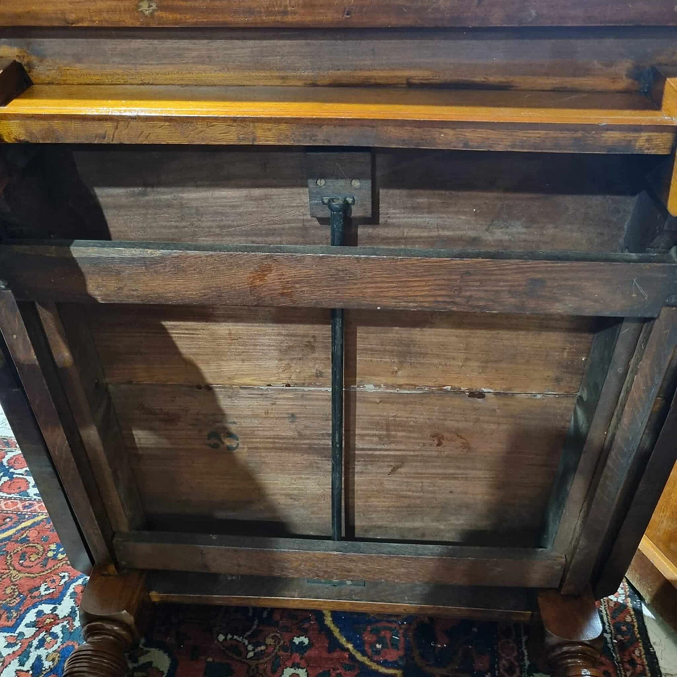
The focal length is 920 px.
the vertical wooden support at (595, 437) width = 4.6 centimetres.
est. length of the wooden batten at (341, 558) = 62.0 centimetres.
